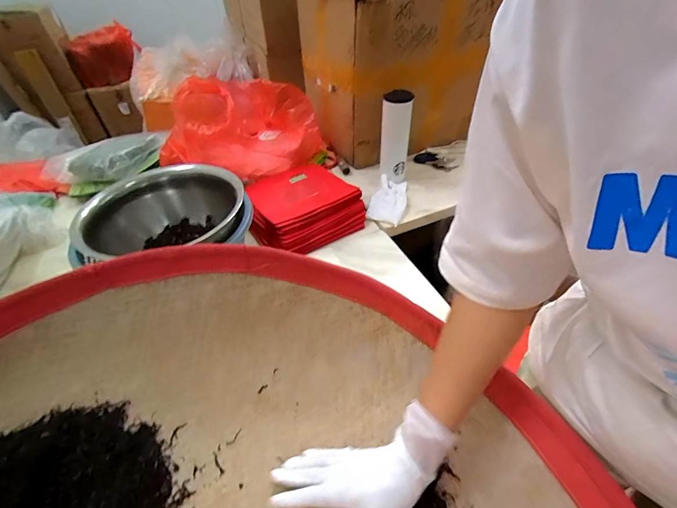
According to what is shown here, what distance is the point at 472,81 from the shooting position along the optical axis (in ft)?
2.983

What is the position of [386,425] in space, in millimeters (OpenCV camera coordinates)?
(65, 229, 442)

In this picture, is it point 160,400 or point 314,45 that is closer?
point 160,400

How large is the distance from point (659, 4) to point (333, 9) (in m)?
0.897

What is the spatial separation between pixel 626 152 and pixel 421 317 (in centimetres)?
32.9

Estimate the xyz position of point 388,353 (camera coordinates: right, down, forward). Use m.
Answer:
(0.074, 0.146, 0.486)

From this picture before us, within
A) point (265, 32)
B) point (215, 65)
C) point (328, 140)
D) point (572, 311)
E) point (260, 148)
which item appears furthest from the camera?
point (215, 65)

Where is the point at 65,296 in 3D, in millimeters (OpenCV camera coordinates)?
(-368, 58, 447)

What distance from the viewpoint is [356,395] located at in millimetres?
471

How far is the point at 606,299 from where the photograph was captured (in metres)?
0.224

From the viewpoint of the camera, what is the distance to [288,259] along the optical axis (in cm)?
49.6

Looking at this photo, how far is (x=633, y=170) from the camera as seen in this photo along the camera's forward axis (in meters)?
0.184

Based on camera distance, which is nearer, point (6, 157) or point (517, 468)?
point (517, 468)

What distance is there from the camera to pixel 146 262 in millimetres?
470

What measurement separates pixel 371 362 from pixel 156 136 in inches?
38.44

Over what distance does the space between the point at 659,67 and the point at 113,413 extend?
62.0 centimetres

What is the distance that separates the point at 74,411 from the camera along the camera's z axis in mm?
438

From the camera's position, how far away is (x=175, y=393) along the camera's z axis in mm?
474

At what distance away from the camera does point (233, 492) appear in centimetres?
40.1

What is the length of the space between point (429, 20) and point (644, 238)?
774mm

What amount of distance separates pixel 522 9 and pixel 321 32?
830 mm

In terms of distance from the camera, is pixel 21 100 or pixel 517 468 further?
pixel 21 100

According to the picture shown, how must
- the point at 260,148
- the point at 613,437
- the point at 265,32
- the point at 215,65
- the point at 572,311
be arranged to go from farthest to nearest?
the point at 215,65
the point at 265,32
the point at 260,148
the point at 572,311
the point at 613,437
